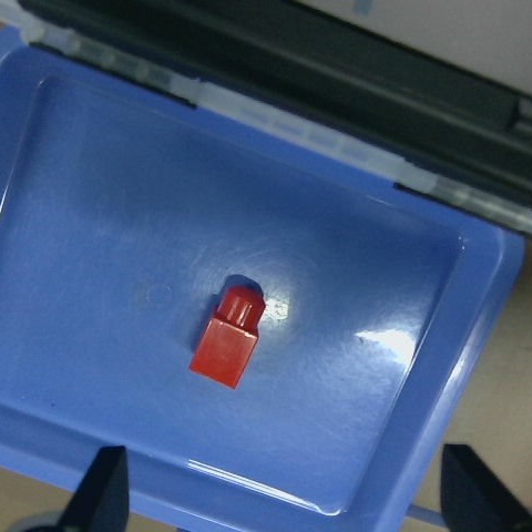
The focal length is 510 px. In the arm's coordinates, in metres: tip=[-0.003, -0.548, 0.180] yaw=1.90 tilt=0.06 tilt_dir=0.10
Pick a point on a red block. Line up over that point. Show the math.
Red block: pixel (223, 354)
Where the gripper would land: (269, 310)
Error right in the image ≈ -0.029 m
Error up in the image ≈ -0.020 m
Image right, in the arm's axes = (cos(yaw), sin(yaw)) = (cos(1.90), sin(1.90)) = (-0.323, 0.946)
Image up, in the arm's axes = (-sin(yaw), cos(yaw)) = (-0.946, -0.323)
Move = error right * image right + error up * image up = -0.029 * (-0.323, 0.946) + (-0.020) * (-0.946, -0.323) = (0.028, -0.021) m
Goal = tip + move = (-0.003, -0.548) + (0.028, -0.021) = (0.025, -0.569) m
Length of the move = sqrt(0.028^2 + (-0.021)^2) = 0.035 m
Already lined up (within 0.02 m)? 0.035 >= 0.02, so no
